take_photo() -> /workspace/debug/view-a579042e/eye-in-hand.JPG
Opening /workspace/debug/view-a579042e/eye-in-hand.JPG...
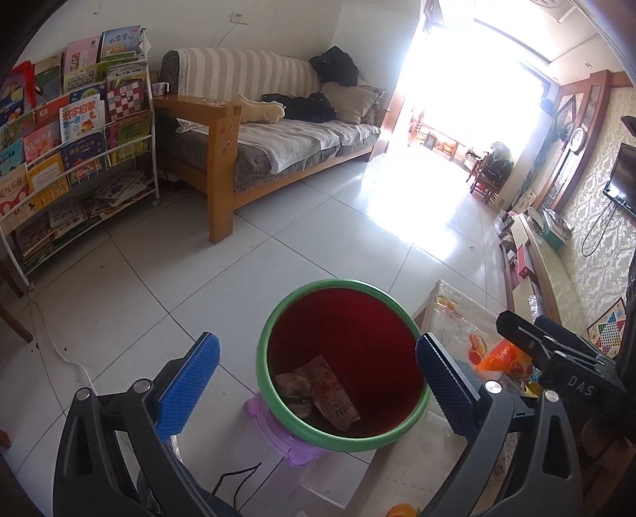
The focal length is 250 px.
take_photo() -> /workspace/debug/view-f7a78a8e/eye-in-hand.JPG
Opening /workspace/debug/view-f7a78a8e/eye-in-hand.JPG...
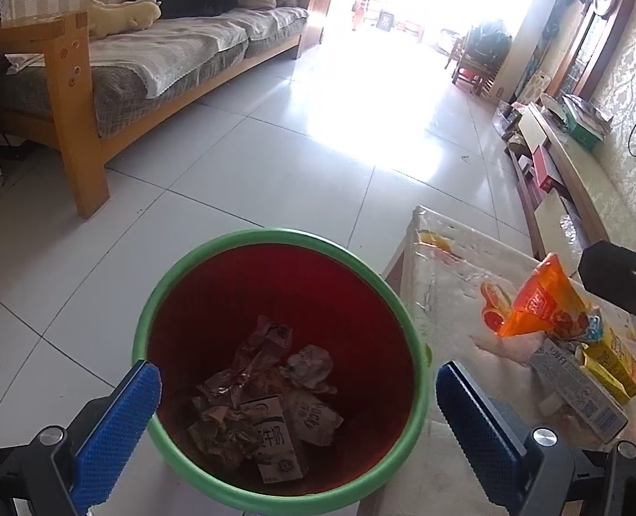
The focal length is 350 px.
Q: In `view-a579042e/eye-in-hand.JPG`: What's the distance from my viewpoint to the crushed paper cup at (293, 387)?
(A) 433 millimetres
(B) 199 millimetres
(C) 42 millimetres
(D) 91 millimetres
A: A
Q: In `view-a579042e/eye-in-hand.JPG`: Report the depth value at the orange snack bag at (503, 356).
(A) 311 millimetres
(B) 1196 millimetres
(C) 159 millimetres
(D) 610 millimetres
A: A
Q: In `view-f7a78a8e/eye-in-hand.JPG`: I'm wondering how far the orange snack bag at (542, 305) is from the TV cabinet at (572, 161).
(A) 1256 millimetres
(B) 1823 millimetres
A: A
